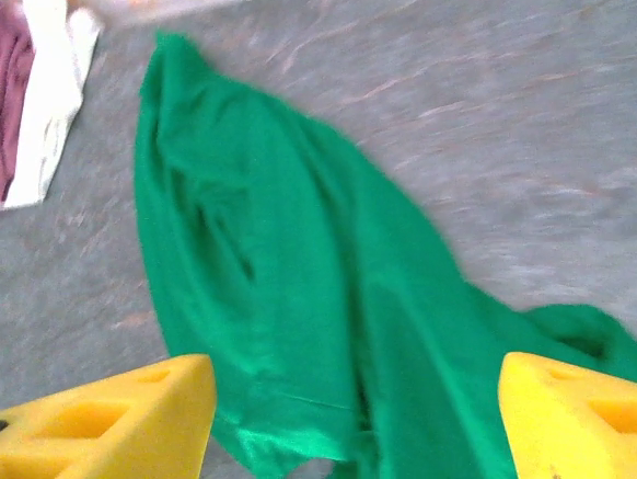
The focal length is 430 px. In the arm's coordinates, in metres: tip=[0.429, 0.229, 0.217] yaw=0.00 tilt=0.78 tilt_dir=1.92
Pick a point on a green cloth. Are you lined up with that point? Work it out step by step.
Green cloth: at (296, 267)
Going straight down, the gripper lands at: (448, 348)
Offset right in the picture: about -0.098 m
Offset up in the picture: about 0.051 m
Picture right, in the arm's axes = (cos(yaw), sin(yaw)) = (cos(0.00), sin(0.00)) = (1.000, 0.000)
Picture up, in the arm's axes = (-sin(yaw), cos(yaw)) = (0.000, 1.000)
Move = offset right * picture right + offset up * picture up = -0.098 * (1.000, 0.000) + 0.051 * (0.000, 1.000) = (-0.098, 0.051) m
New position = tip + move = (0.429, 0.229) + (-0.098, 0.051) = (0.331, 0.280) m
Distance to move = sqrt((-0.098)^2 + 0.051^2) = 0.110 m
Lined up (within 0.02 m)? 0.110 >= 0.02, so no
